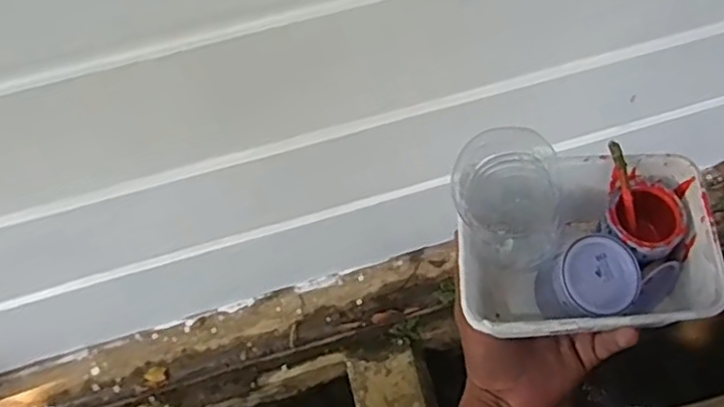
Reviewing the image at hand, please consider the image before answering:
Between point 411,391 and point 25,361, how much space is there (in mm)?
914

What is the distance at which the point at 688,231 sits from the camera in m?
0.435

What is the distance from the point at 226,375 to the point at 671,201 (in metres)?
1.359

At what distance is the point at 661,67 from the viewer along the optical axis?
138.9cm

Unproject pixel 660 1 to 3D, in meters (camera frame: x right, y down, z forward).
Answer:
(0.557, -0.379, 1.145)

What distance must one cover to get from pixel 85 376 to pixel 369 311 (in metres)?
0.657

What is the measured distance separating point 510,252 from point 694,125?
1.221m

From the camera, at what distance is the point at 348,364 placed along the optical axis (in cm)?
160.4

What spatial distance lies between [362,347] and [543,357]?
114.0cm

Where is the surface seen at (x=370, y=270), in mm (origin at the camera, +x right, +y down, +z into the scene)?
(36, 162, 1644)

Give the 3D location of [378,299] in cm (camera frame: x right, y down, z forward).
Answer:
(5.4, 22.9, 162.1)

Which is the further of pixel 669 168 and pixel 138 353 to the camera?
pixel 138 353

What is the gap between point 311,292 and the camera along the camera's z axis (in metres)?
1.658

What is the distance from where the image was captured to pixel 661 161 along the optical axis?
17.32 inches

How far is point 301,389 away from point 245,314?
0.805ft

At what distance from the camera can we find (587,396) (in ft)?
6.759

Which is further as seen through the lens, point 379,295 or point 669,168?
point 379,295

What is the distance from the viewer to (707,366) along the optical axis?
1834mm

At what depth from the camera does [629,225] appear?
1.457ft

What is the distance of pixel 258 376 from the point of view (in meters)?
1.629
